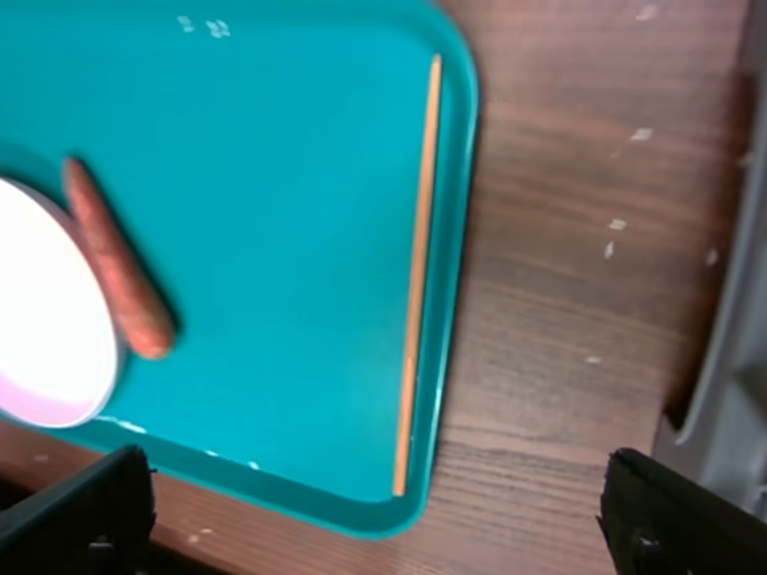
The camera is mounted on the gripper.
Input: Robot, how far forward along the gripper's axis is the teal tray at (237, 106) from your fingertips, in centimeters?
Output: That'd be 20.7 centimeters.
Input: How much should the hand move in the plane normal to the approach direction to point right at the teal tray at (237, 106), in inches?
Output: Move 2.9 inches left and 1.8 inches up.
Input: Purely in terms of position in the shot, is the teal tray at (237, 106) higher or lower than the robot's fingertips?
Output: The teal tray at (237, 106) is higher in the shot.
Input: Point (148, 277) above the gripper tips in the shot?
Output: Yes.
